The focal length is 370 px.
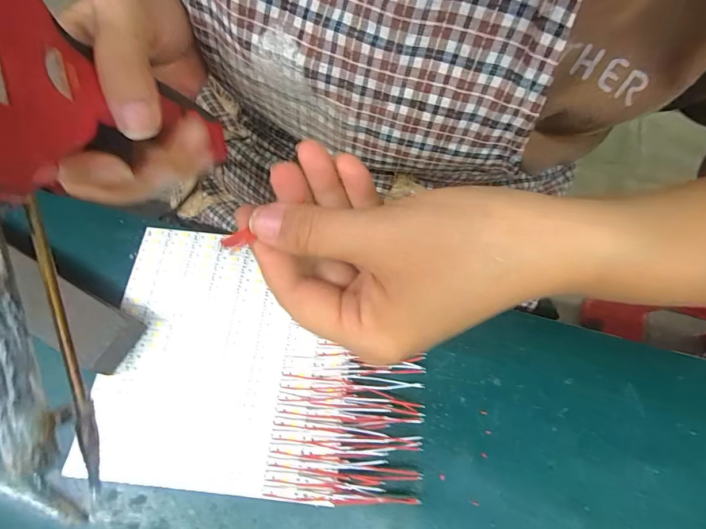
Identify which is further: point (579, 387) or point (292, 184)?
point (579, 387)

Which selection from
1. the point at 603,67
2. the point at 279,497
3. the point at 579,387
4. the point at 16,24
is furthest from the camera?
the point at 579,387

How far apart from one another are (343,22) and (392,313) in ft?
0.42

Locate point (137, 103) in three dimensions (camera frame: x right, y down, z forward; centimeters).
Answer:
(-9.4, -7.0, 16.3)

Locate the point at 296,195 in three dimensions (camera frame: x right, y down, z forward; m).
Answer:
(-0.026, -0.031, 0.169)

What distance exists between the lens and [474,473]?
19.6 cm

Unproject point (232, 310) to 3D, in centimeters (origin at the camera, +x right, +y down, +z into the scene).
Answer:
(-7.3, 2.8, 22.6)

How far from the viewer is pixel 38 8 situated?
144 millimetres

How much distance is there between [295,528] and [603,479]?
0.529 feet

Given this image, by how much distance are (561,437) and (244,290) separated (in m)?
0.20

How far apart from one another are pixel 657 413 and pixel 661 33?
19.0cm

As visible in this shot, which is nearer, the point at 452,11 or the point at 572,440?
the point at 452,11

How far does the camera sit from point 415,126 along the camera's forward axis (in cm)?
18.5

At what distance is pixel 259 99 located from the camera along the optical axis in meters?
0.21

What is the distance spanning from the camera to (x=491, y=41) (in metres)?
0.15

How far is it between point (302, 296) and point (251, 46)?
0.12 metres

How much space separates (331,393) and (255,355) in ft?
0.16

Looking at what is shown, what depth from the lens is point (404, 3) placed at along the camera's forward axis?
150 mm

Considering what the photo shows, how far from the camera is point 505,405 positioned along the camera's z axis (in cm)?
20.9

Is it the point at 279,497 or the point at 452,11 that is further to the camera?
the point at 279,497

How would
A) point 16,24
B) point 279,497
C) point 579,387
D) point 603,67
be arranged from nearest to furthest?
1. point 16,24
2. point 603,67
3. point 279,497
4. point 579,387

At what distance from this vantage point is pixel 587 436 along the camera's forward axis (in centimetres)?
20.4

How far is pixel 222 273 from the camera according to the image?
23.3 centimetres
